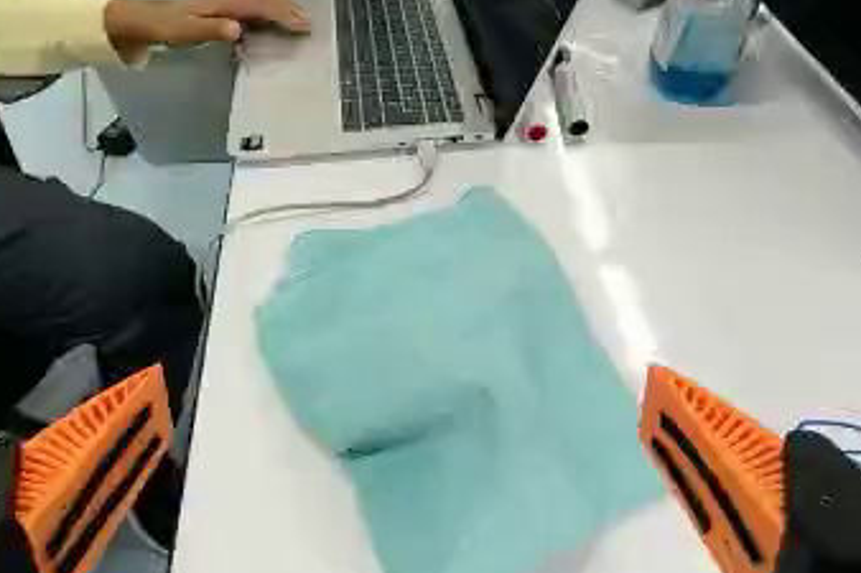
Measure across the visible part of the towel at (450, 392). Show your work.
Physical size: about 16.9 cm
Opposite edges: (335, 457), (585, 318)
Apparent size = sqrt((585 - 335)^2 + (457 - 318)^2) = 286 px
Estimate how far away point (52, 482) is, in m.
0.13
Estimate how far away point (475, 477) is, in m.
0.30
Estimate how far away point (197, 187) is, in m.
1.61
